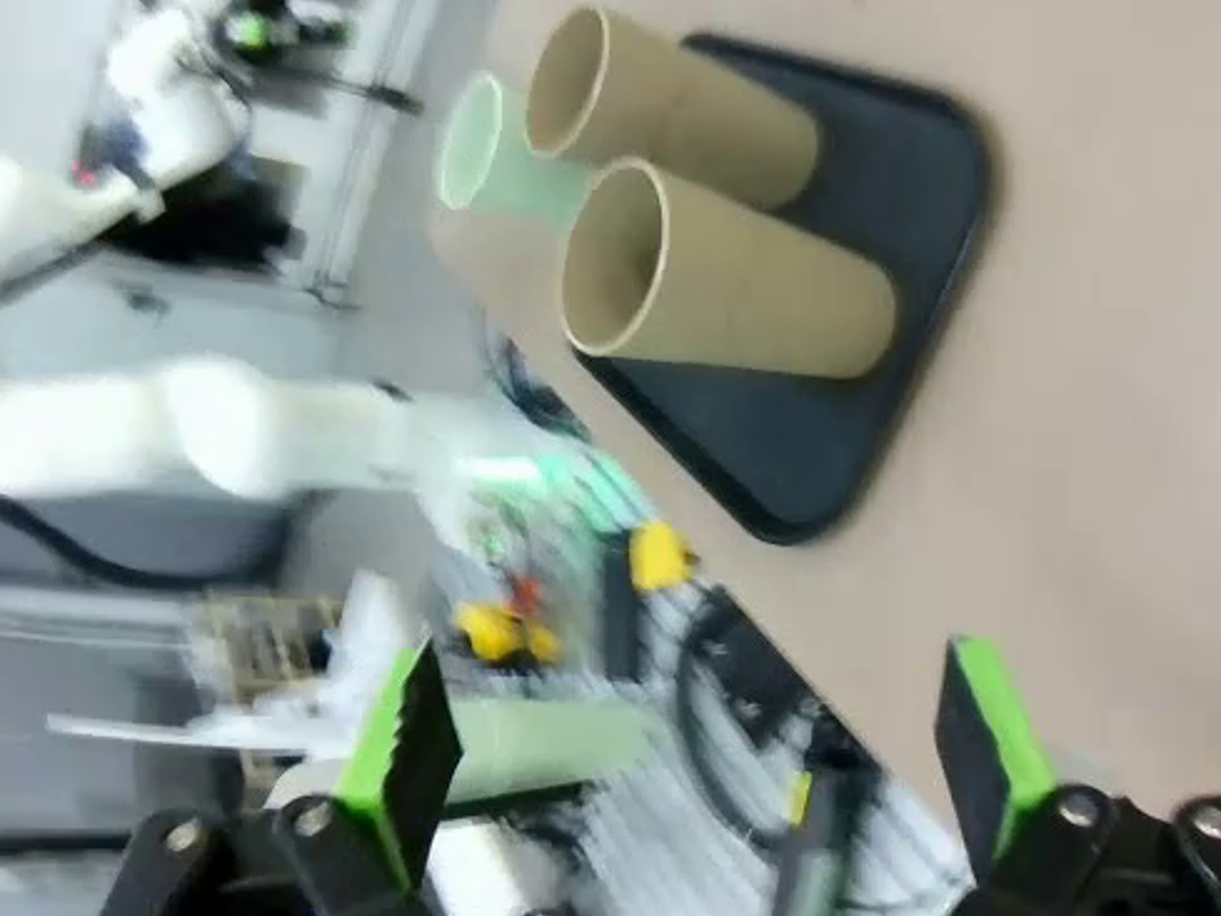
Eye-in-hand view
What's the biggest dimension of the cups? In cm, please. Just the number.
17.0

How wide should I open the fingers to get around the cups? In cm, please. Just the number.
7.3

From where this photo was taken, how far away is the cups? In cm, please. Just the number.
37.4

